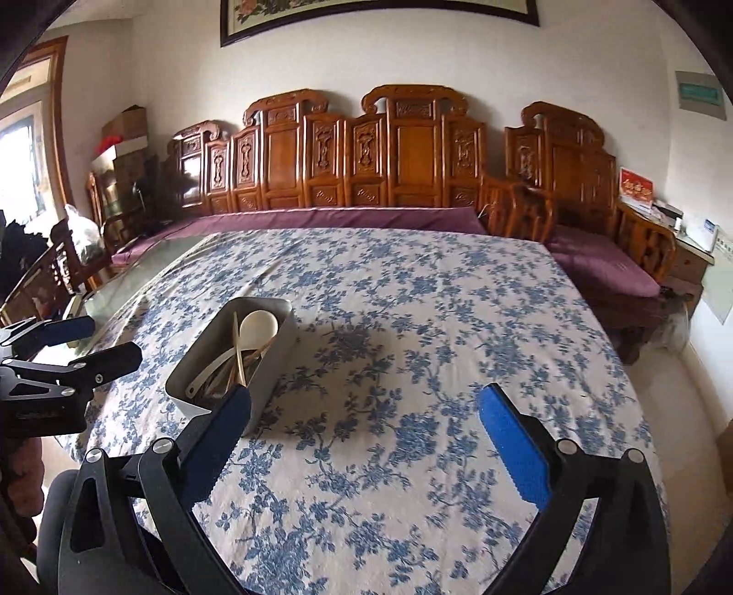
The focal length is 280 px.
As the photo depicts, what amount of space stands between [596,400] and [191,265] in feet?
3.09

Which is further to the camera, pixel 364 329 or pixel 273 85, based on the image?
pixel 273 85

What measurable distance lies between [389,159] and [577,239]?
97.0cm

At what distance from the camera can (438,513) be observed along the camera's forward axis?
8.35 inches

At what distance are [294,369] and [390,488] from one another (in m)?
0.21

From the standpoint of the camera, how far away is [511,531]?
18.1 centimetres

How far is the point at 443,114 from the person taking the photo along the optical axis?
1094mm

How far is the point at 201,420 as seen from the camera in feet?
0.27

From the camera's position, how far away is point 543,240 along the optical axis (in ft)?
2.53

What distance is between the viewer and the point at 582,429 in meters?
0.26

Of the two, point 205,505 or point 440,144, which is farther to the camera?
point 440,144

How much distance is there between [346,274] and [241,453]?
0.40 m

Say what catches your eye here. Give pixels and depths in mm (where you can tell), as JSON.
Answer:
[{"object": "window", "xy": [21, 151]}, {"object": "metal tray", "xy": [275, 362], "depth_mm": 353}, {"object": "floral tablecloth", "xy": [412, 321], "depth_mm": 448}]

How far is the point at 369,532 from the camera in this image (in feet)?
0.66

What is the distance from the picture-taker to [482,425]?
0.29 metres

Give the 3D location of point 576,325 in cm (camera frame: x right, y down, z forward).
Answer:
(38.6, 3.0, 40.9)

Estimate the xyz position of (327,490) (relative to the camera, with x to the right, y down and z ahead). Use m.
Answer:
(-0.038, 0.182, 0.239)

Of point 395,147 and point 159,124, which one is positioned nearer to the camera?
point 395,147
